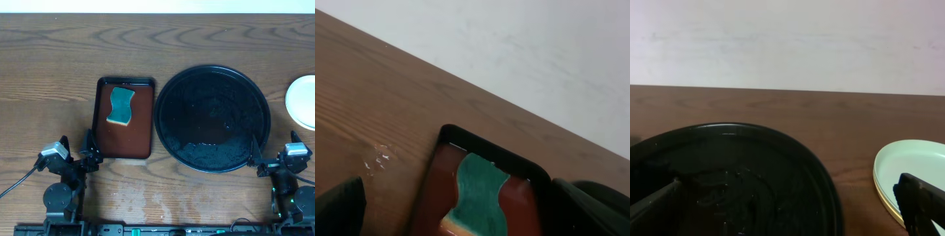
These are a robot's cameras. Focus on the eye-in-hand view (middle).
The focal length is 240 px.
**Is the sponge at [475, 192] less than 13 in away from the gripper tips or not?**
yes

